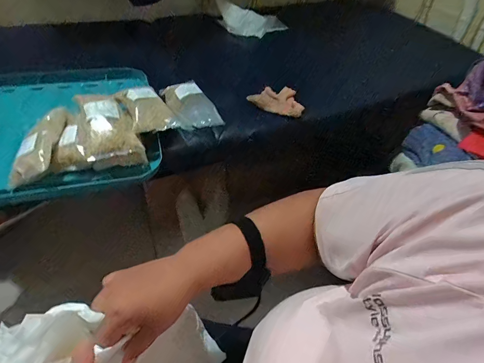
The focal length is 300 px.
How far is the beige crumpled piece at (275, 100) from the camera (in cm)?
72.7
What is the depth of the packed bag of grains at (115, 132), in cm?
54.2
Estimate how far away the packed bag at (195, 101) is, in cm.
66.7
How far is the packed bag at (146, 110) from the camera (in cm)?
60.0
